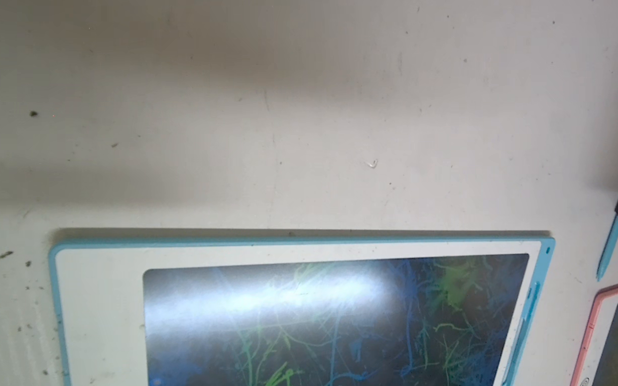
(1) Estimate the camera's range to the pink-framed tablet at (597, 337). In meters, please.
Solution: 0.27 m from the camera.
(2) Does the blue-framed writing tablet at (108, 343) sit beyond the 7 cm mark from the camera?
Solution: Yes
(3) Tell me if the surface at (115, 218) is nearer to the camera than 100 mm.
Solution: No
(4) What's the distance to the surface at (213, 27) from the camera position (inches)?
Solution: That's 6 in.
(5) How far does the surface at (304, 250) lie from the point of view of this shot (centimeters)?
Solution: It's 17 cm away.
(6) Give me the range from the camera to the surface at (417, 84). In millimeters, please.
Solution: Maybe 170 mm.
